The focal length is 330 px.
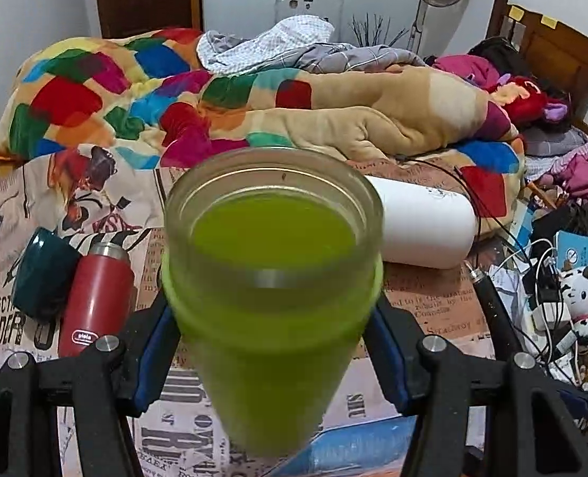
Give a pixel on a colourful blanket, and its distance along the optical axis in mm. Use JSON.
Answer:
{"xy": [218, 105], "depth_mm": 675}

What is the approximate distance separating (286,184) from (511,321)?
0.54 m

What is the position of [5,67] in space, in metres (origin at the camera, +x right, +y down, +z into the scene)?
(-1.471, -0.822, 0.989)

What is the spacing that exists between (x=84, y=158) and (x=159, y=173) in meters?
0.14

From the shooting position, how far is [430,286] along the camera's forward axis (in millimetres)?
330

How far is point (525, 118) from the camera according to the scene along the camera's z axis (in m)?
0.76

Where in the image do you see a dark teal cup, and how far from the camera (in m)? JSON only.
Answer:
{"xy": [43, 269], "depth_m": 0.241}

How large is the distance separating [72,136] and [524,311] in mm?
932

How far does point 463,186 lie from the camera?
0.54m

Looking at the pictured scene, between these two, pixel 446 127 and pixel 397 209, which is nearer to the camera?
pixel 397 209

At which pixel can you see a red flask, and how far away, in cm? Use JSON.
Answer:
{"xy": [96, 296], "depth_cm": 24.2}

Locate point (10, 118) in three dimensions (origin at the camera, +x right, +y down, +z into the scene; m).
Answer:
(-0.678, -0.264, 0.519)

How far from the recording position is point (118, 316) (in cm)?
25.0

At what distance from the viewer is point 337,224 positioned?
8.6 centimetres

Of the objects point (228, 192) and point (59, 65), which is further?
point (59, 65)

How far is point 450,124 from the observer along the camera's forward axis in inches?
23.54

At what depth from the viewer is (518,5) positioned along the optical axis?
0.94 m

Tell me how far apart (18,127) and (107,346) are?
760mm

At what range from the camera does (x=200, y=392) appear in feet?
0.83

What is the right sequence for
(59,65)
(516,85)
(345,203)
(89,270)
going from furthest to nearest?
(516,85)
(59,65)
(89,270)
(345,203)

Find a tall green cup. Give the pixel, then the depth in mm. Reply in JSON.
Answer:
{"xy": [271, 306], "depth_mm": 70}
